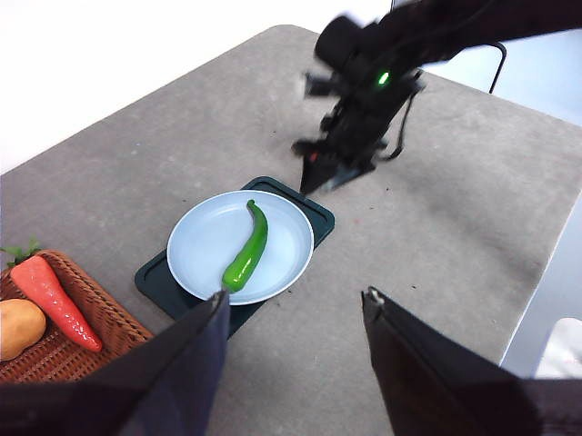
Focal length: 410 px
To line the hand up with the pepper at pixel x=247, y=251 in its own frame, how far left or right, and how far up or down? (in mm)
69mm left, 168mm down
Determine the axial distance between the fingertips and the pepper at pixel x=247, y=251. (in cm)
39.9cm
